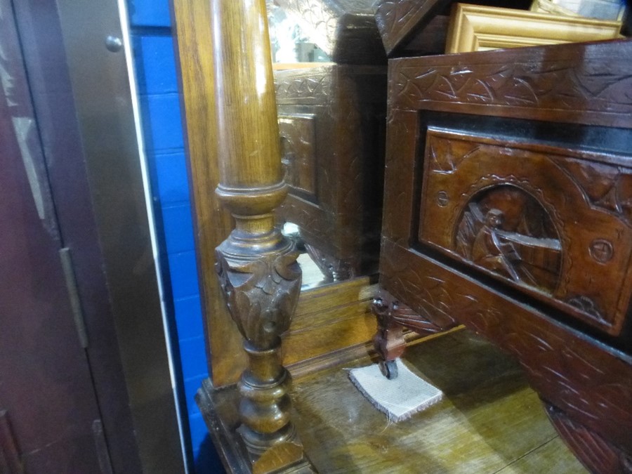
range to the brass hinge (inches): 24
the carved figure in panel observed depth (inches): 19
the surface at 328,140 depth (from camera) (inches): 28
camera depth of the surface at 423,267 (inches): 23
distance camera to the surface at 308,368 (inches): 29
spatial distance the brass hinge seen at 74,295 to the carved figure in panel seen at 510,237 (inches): 19
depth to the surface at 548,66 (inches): 17
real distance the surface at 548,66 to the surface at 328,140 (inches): 13
